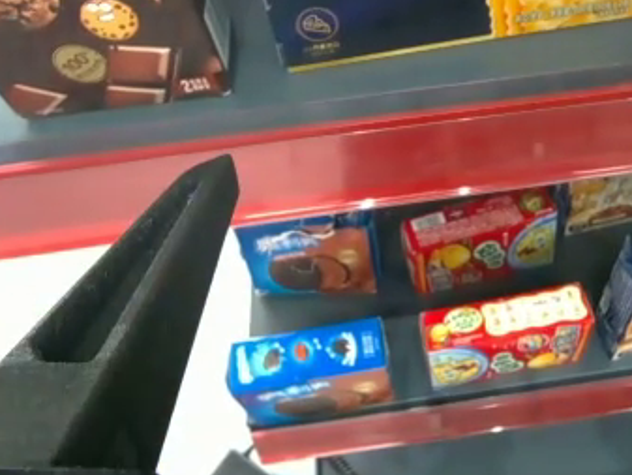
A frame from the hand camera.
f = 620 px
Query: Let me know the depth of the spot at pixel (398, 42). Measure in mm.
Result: 241
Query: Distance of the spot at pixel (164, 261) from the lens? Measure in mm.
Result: 99
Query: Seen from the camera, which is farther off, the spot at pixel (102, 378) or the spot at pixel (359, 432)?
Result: spot at pixel (359, 432)
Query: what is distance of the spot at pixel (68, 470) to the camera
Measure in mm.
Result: 73
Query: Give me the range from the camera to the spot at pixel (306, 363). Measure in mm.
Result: 503
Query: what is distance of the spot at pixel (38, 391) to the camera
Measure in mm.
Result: 80
